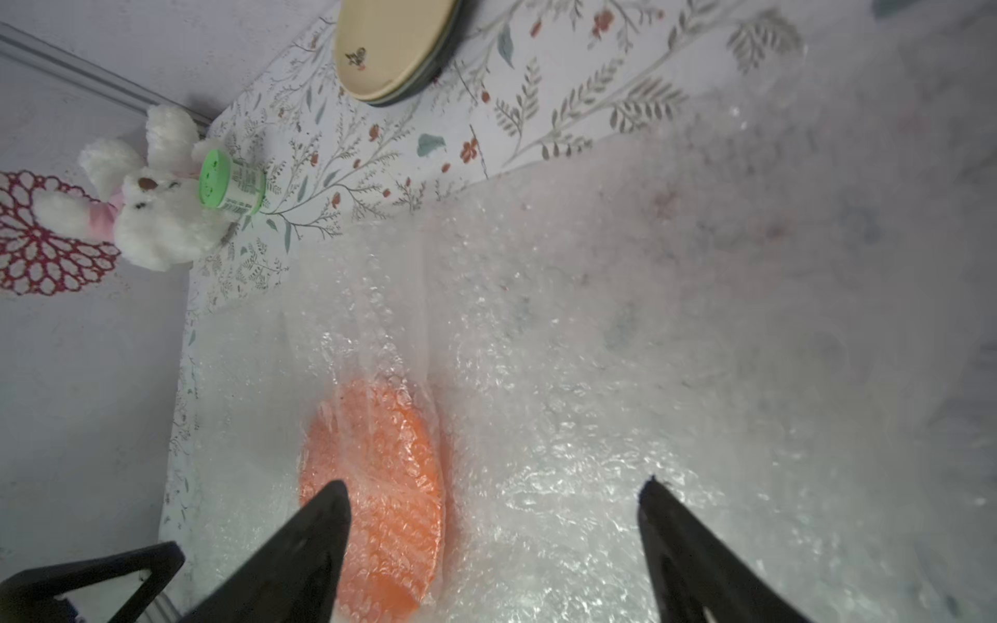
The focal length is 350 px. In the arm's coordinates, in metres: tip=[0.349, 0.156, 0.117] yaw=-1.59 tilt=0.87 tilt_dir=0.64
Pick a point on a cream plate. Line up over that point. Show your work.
Cream plate: at (389, 33)
Where the gripper would land: (613, 446)
Error right in the picture ~ -0.168 m
Error up in the picture ~ 0.306 m
Picture right, in the arm's axes = (cos(yaw), sin(yaw)) = (cos(-1.59), sin(-1.59)) = (-0.019, -1.000)
Picture up, in the arm's axes = (-sin(yaw), cos(yaw)) = (1.000, -0.019)
Move = error right * picture right + error up * picture up = -0.168 * (-0.019, -1.000) + 0.306 * (1.000, -0.019) = (0.309, 0.162) m
New position = tip + move = (0.349, 0.156) + (0.309, 0.162) = (0.658, 0.318) m
Distance to move = sqrt(0.309**2 + 0.162**2) = 0.349 m
Lined up before the move (within 0.02 m)? 0.349 >= 0.02, so no
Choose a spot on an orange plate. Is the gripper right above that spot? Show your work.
Orange plate: at (368, 446)
Where the gripper would land: (613, 446)
Error right in the picture ~ -0.180 m
Error up in the picture ~ -0.018 m
Picture right, in the arm's axes = (cos(yaw), sin(yaw)) = (cos(-1.59), sin(-1.59)) = (-0.019, -1.000)
Picture up, in the arm's axes = (-sin(yaw), cos(yaw)) = (1.000, -0.019)
Move = error right * picture right + error up * picture up = -0.180 * (-0.019, -1.000) + (-0.018) * (1.000, -0.019) = (-0.015, 0.180) m
New position = tip + move = (0.349, 0.156) + (-0.015, 0.180) = (0.334, 0.336) m
Distance to move = sqrt((-0.015)**2 + 0.180**2) = 0.181 m
Lined up (within 0.02 m)? 0.181 >= 0.02, so no
